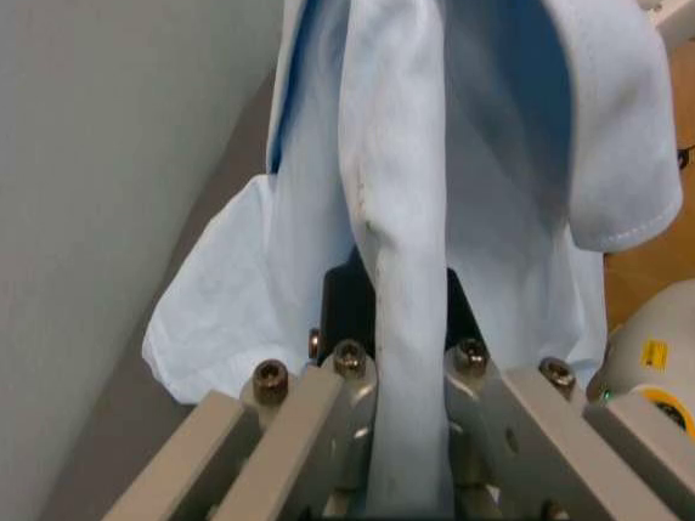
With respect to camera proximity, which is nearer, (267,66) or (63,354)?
(63,354)

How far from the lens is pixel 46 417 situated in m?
0.487

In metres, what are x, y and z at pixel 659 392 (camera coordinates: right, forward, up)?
(0.433, 0.547, -0.138)

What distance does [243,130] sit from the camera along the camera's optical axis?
0.742 m

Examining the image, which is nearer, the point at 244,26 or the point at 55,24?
the point at 55,24

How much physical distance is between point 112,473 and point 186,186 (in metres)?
0.347

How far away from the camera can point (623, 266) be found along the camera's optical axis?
0.945 metres

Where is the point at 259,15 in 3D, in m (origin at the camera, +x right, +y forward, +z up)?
(-0.180, 0.799, 0.375)

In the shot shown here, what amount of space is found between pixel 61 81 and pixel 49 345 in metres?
0.244

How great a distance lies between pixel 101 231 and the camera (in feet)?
1.750

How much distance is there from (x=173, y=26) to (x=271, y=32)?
265 mm

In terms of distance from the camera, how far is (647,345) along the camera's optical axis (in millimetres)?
599

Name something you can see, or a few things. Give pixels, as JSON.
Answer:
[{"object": "shirt", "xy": [400, 287]}]

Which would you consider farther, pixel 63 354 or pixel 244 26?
pixel 244 26

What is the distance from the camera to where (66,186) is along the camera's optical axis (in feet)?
1.598

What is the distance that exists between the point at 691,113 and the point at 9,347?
1.533 m

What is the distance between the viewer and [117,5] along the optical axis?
0.531m

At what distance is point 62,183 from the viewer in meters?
0.482
